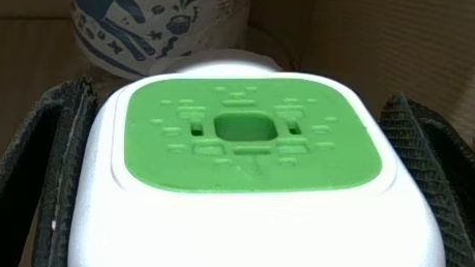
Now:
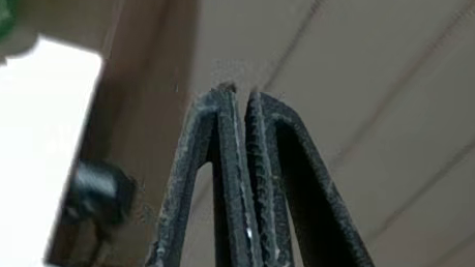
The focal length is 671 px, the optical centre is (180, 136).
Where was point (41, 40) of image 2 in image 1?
out of view
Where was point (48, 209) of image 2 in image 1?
out of view
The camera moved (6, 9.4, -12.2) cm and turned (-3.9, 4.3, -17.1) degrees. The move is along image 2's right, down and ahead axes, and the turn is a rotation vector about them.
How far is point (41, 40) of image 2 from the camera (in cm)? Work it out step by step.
Same point in image 1: out of view, so can't triangulate
Estimated depth ≈ 34.7 cm
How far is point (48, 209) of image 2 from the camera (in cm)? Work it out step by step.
Same point in image 1: out of view, so can't triangulate
Estimated depth ≈ 28.8 cm
